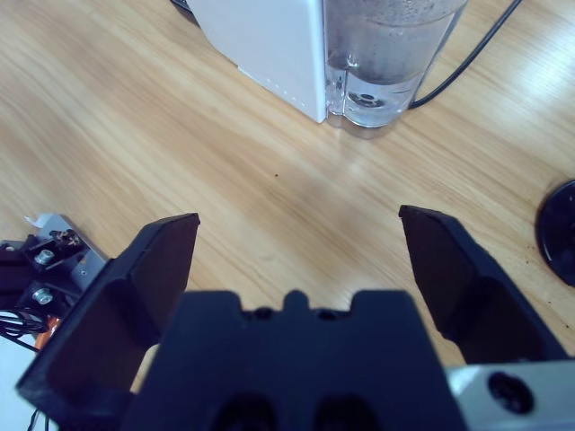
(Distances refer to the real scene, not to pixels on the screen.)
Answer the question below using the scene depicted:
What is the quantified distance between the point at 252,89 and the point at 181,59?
10.5cm

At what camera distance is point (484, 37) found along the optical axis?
281 mm

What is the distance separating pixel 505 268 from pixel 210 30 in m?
0.385

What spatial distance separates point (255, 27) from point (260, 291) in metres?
0.240

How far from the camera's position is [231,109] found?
31.3 cm

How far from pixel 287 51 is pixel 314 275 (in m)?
0.203

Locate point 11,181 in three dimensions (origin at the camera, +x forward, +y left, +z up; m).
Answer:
(0.341, 0.376, 0.061)

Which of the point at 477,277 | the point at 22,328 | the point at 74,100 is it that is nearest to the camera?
the point at 477,277

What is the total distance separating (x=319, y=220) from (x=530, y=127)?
23.5 centimetres

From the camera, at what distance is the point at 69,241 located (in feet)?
0.945

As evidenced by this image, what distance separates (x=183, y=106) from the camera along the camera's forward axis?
0.321 m

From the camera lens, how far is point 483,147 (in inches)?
10.64

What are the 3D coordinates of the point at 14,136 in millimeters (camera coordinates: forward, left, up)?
(350, 383, 126)

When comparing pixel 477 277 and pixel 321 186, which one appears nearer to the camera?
pixel 477 277

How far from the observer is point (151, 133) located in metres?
0.322

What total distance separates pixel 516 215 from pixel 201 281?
1.072ft

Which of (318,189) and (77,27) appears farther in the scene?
(77,27)

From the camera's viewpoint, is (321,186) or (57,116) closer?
(321,186)

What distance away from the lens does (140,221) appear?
30.8cm

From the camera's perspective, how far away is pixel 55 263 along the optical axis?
28.0 centimetres

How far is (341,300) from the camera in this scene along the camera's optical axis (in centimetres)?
26.9

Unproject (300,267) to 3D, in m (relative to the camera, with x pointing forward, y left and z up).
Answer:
(0.278, -0.006, -0.041)

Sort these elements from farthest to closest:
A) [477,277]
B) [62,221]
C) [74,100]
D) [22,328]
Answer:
[74,100], [62,221], [22,328], [477,277]
